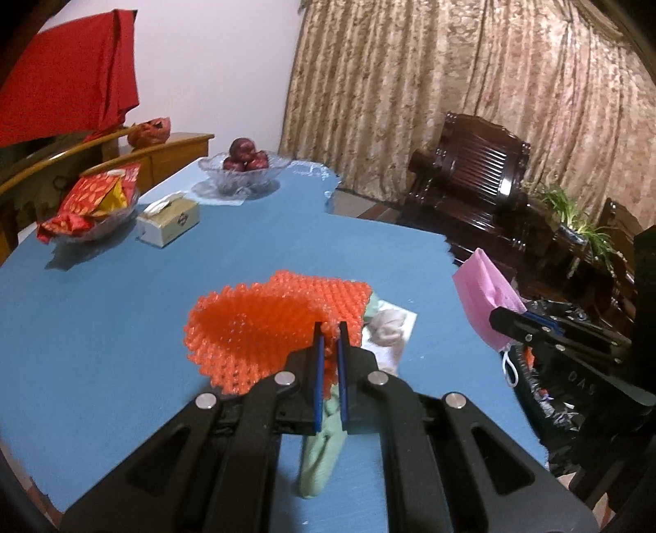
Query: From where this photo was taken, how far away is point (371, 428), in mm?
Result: 65 millimeters
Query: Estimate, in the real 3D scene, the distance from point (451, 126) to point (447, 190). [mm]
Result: 498 millimeters
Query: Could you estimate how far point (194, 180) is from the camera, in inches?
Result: 28.3 inches
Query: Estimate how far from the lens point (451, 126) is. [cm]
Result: 148.6 centimeters
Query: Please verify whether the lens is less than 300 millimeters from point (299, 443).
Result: yes
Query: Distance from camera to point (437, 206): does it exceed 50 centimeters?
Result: yes
